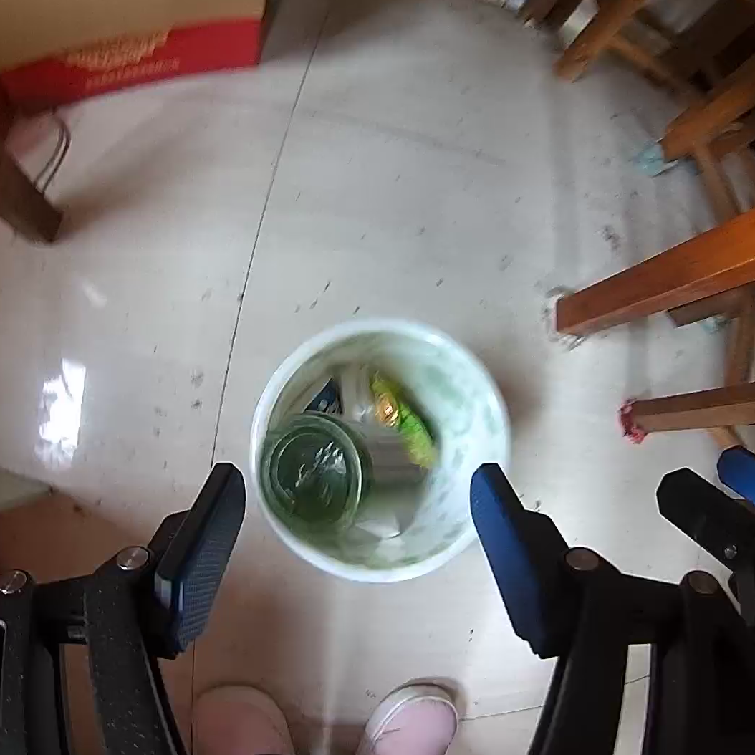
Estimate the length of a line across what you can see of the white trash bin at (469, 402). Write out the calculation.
Physical size ≈ 18.6 cm
Opposite edges: (321, 570), (431, 326)
Size in pixels = √((431 − 321)² + (570 − 326)²) = 268 px
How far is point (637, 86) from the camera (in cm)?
70.9
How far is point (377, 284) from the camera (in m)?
0.501
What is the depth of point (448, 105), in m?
0.573
